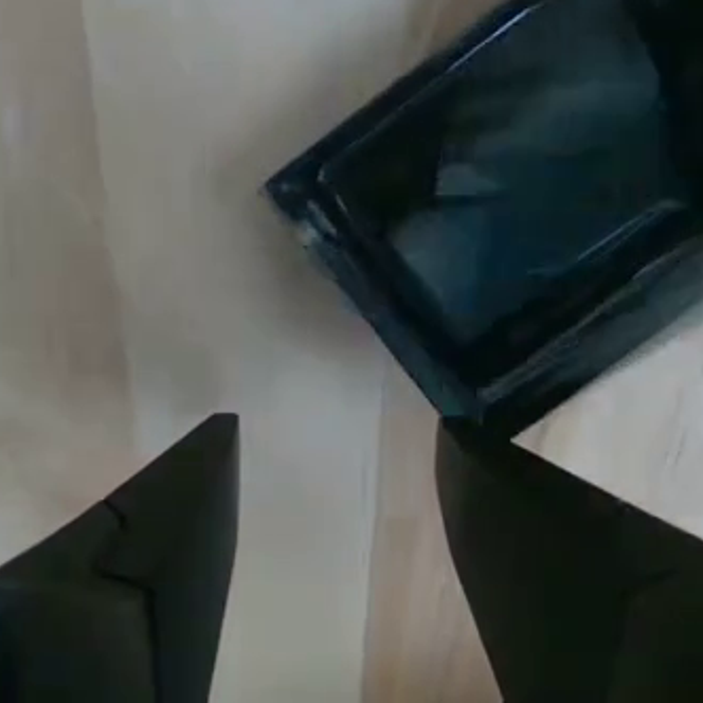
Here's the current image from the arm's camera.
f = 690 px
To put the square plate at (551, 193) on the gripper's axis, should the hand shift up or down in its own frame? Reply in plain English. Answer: In the tool frame, the vertical direction toward the square plate at (551, 193) is up.
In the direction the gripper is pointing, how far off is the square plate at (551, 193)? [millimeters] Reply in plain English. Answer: The forward offset of the square plate at (551, 193) from the gripper's fingertips along the tool axis is 11mm.
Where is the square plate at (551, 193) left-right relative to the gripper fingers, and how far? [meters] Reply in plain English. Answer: I need to move sideways to line up with the square plate at (551, 193), and the move is 0.032m to the right.
